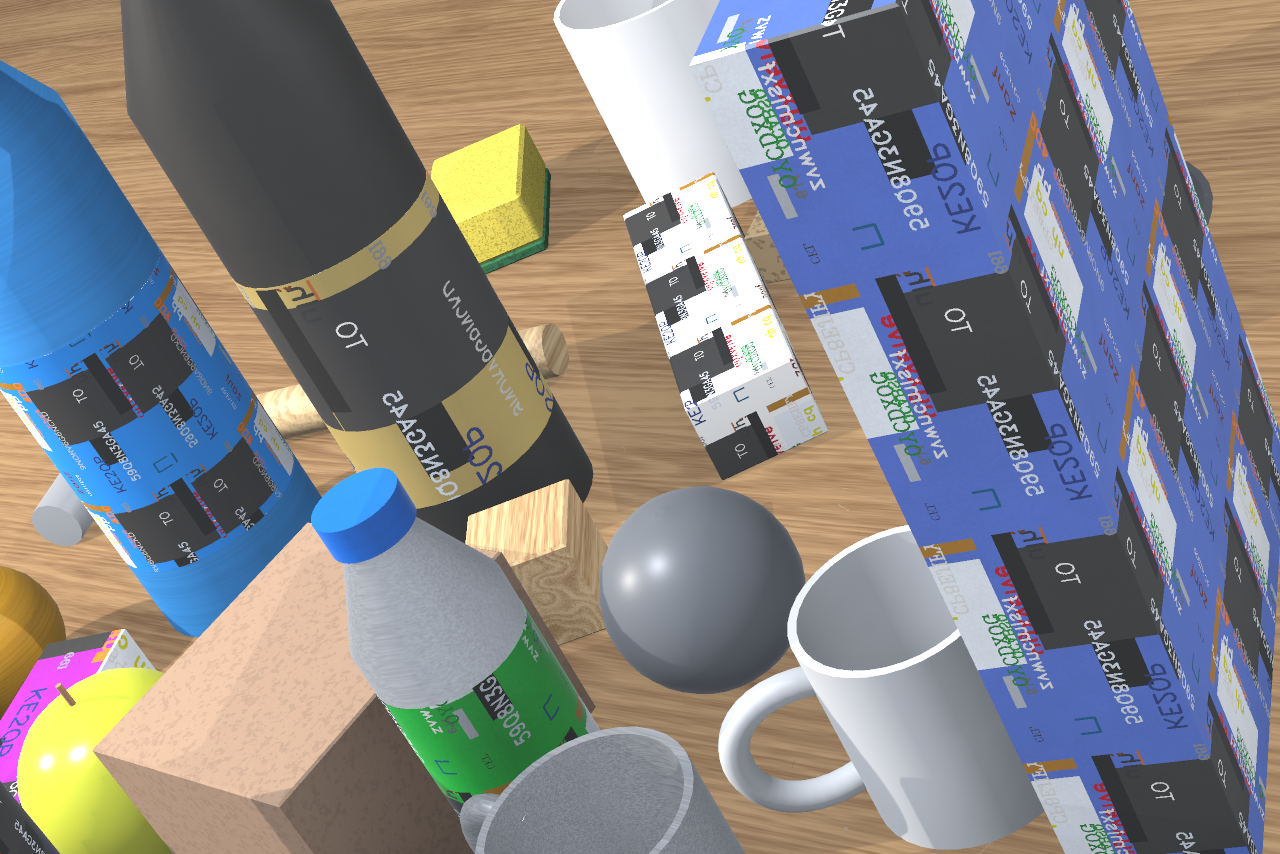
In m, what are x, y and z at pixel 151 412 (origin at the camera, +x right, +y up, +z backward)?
(-0.202, 0.006, -0.910)

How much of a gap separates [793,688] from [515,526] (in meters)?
0.208

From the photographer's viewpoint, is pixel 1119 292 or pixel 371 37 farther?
pixel 371 37

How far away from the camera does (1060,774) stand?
61.1 cm

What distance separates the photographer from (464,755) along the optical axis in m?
0.700

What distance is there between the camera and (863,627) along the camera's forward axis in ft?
2.307

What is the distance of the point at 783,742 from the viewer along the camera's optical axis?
2.467 ft

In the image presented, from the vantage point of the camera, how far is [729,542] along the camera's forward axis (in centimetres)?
74.7

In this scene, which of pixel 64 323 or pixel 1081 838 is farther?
pixel 64 323

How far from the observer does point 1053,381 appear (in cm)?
52.6

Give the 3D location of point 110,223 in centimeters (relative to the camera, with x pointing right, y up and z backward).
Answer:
(-21.4, 8.2, -89.0)

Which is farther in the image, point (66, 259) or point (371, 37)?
point (371, 37)

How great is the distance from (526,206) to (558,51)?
9.91 inches

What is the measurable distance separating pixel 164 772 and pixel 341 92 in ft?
0.844

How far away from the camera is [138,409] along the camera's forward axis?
2.977 feet

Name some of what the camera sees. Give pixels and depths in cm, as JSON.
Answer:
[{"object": "sponge", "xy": [498, 196], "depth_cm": 112.2}, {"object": "bottle", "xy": [445, 641], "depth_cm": 67.9}]

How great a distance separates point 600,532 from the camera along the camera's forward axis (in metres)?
0.903

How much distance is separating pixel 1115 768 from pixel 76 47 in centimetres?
140.3
